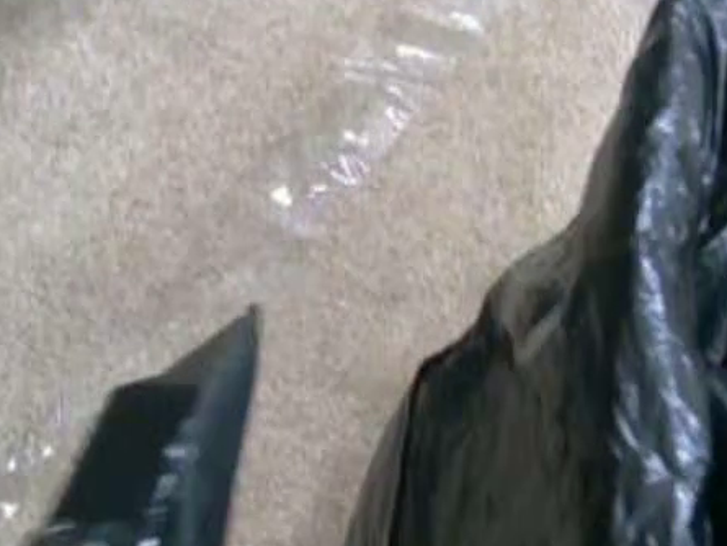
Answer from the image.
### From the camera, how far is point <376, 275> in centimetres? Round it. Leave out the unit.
43

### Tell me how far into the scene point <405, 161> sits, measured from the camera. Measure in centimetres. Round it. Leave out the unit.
47

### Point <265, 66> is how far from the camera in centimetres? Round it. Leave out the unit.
47

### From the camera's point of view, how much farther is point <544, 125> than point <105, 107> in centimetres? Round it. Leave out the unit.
10

